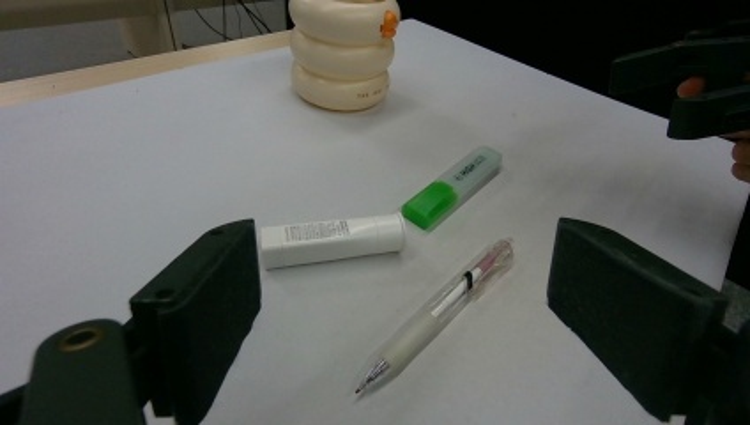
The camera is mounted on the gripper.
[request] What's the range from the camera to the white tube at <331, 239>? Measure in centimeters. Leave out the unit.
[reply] 23.1
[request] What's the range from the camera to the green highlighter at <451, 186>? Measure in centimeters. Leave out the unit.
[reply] 29.5
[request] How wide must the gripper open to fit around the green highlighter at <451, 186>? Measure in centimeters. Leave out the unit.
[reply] 2.8
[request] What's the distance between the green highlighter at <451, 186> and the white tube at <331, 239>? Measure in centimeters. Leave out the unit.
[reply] 11.3
